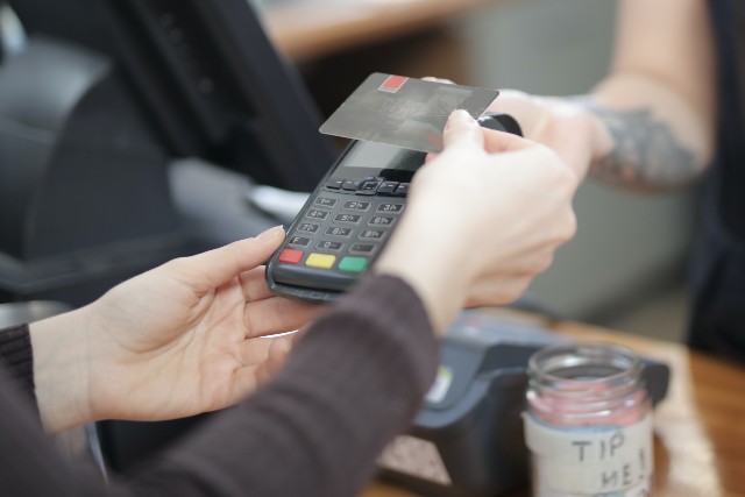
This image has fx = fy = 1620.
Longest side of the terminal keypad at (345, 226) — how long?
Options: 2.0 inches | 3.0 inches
3.0 inches
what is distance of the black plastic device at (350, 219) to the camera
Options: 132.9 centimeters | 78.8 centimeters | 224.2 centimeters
78.8 centimeters
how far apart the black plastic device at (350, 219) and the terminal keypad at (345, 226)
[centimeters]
0.6 centimeters
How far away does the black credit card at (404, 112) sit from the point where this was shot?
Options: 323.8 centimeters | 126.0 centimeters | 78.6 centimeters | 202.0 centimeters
78.6 centimeters
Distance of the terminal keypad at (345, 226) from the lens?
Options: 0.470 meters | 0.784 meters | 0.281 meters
0.784 meters
